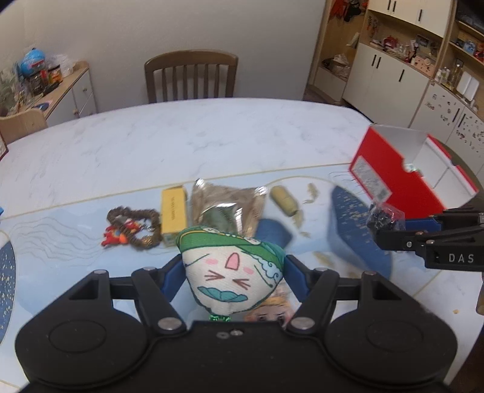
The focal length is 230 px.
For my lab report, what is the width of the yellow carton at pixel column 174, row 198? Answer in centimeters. ~3.1 centimetres.
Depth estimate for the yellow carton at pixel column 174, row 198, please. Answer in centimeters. ~28.1 centimetres.
